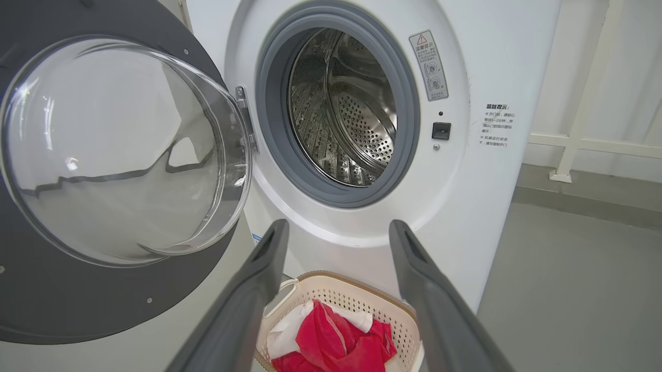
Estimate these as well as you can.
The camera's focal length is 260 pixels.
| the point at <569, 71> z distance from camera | 853 millimetres |
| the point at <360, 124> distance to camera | 732 millimetres |
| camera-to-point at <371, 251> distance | 477 millimetres |
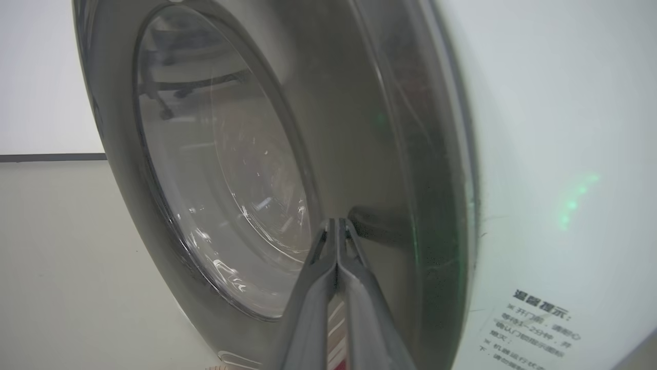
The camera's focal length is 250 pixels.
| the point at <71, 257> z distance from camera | 770 millimetres |
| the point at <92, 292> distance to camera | 664 millimetres |
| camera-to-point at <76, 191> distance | 1040 millimetres |
